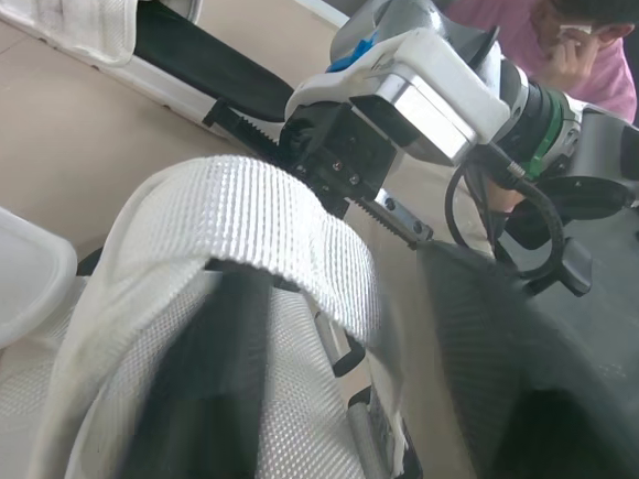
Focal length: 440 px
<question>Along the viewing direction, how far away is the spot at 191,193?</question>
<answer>The spot at 191,193 sits about 7.8 centimeters away.</answer>
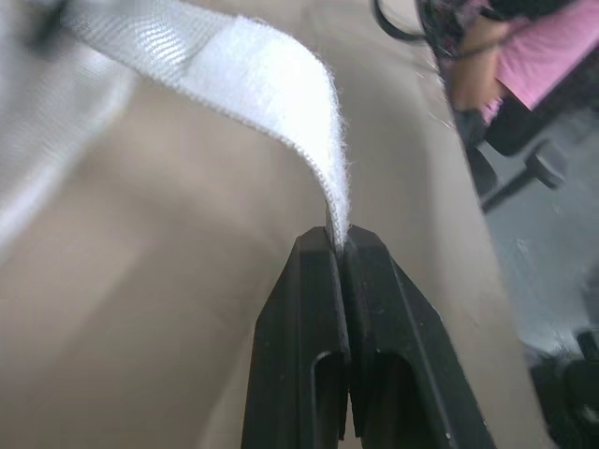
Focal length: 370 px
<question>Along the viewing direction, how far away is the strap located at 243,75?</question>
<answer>The strap located at 243,75 sits about 7.0 centimeters away.</answer>
